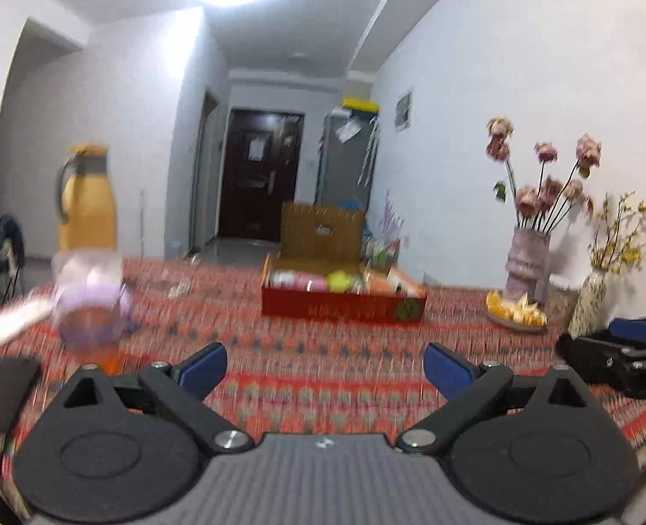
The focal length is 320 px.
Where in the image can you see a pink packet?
(305, 280)

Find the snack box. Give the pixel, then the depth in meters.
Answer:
[344, 310], 0.607 meters

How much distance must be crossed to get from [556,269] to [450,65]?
4.712 ft

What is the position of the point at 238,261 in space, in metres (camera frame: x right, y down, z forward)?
(-1.033, -0.012, 3.839)

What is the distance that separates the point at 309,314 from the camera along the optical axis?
0.60 m

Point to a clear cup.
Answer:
(89, 308)

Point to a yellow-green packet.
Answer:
(340,280)

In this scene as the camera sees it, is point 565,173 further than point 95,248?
Yes

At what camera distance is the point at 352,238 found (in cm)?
151.1

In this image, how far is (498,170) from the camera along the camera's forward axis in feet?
3.91

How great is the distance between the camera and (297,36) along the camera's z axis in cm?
304.4

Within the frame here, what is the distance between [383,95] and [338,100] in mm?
1870

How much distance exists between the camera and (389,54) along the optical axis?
2.86 meters

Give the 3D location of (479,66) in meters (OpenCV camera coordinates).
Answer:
(0.794, -1.007, 1.273)

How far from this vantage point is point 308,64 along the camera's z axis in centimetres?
385.5

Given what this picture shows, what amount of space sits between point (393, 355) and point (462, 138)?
1426mm

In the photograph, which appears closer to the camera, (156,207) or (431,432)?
(431,432)

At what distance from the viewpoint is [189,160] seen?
10.476 feet

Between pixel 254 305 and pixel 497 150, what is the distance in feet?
2.46

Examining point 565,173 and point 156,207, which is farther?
point 156,207

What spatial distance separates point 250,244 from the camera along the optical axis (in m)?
4.81

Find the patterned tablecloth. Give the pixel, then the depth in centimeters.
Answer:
(320, 385), 40.5 centimeters
